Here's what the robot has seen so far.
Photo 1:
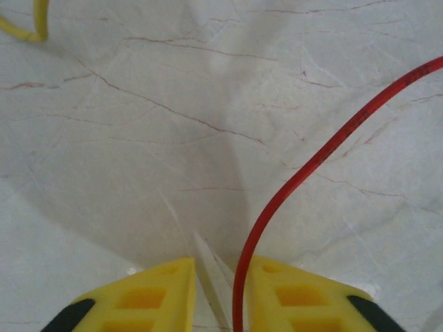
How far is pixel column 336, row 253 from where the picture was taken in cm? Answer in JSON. {"value_cm": 9.3}
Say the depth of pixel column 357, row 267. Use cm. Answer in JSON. {"value_cm": 9.4}
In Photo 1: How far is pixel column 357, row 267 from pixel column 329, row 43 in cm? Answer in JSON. {"value_cm": 7.6}
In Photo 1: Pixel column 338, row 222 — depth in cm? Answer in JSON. {"value_cm": 9.2}
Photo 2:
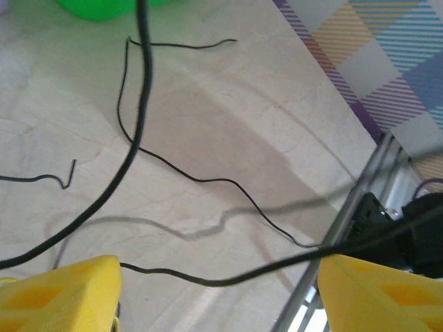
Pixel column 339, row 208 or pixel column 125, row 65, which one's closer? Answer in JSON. {"value": "pixel column 125, row 65"}
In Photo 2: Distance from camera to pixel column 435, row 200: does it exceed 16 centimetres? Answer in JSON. {"value": true}
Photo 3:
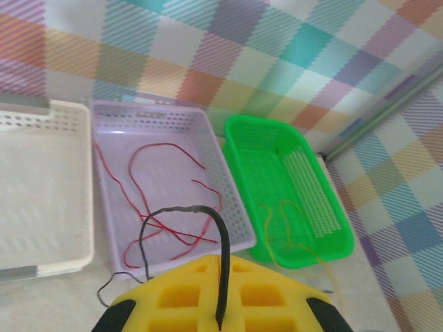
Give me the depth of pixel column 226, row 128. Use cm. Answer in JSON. {"value_cm": 62.9}
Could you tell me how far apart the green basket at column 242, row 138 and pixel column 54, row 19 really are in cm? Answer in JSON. {"value_cm": 46.9}
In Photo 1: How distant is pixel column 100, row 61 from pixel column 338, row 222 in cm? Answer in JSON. {"value_cm": 9.5}
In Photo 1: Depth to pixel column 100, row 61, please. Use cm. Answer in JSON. {"value_cm": 8.7}
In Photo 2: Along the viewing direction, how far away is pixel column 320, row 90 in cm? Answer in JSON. {"value_cm": 48.4}
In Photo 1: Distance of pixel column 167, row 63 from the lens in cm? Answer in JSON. {"value_cm": 8.7}
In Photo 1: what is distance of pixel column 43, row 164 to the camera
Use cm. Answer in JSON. {"value_cm": 8.9}
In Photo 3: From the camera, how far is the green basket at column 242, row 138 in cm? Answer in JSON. {"value_cm": 72.4}
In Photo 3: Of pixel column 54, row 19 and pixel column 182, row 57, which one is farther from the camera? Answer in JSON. {"value": "pixel column 182, row 57"}
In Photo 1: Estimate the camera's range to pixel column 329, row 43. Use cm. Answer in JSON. {"value_cm": 8.7}
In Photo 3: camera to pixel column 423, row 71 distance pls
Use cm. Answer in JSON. {"value_cm": 70.7}
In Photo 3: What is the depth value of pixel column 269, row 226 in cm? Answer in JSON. {"value_cm": 64.1}
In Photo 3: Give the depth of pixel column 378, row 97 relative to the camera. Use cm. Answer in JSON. {"value_cm": 77.1}
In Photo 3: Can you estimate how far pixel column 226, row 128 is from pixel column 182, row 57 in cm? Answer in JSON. {"value_cm": 18.0}
